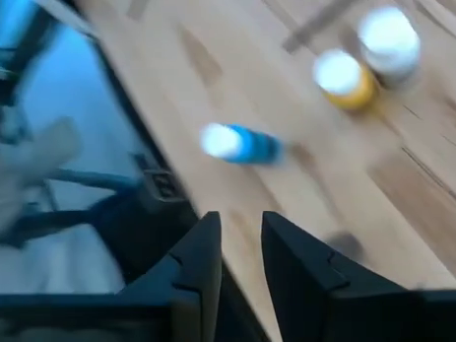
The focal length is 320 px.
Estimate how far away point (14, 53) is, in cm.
64.8
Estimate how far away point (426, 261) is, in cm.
26.3
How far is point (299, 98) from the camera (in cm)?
33.0
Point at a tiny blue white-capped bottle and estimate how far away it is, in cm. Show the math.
Location: (235, 144)
Edges: (237, 163), (243, 127)
Size in the image = √((243 − 237)² + (163 − 127)²) = 36 px
Actual size ≈ 3.3 cm
Distance = focal length × actual size ÷ size in the image = 320 × 3.3 ÷ 36 = 29.3 cm
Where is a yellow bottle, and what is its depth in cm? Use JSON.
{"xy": [345, 80], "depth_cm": 21.1}
